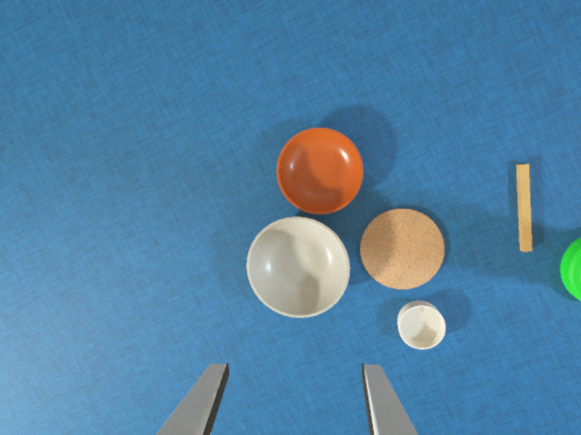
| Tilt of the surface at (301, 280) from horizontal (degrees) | 2° |
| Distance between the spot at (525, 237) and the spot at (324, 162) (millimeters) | 253 millimeters |
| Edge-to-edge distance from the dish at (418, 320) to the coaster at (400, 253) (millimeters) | 18 millimeters |
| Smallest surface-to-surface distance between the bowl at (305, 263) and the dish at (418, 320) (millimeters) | 80 millimeters |
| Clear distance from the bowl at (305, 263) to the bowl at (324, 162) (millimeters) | 8 millimeters |
